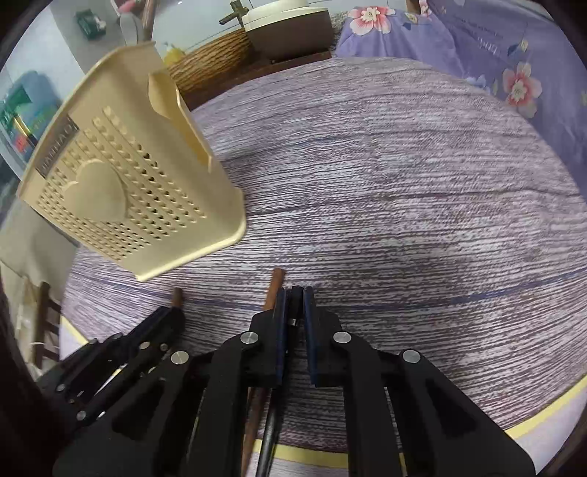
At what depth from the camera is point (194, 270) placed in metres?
0.167

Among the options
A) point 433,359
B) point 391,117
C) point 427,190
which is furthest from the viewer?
point 391,117

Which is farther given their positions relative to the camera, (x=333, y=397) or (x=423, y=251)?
(x=423, y=251)

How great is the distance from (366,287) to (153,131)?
138 millimetres

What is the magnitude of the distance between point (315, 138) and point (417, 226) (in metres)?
0.133

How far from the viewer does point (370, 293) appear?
0.118 meters

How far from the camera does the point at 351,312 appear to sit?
0.116 metres

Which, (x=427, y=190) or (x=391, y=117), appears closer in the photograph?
(x=427, y=190)

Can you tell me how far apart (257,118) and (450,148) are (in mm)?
240

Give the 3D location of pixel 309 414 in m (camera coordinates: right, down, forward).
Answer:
(0.008, 0.093, 0.091)

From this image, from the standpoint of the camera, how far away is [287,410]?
0.312ft

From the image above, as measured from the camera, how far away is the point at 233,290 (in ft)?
0.482

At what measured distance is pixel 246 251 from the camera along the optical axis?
0.161 metres

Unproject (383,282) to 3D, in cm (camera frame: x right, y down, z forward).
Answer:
(5.0, 2.5, 11.8)

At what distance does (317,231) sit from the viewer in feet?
0.494

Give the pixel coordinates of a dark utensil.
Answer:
[270,440]

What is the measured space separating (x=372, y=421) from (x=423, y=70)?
39.1cm

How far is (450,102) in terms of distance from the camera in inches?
7.03
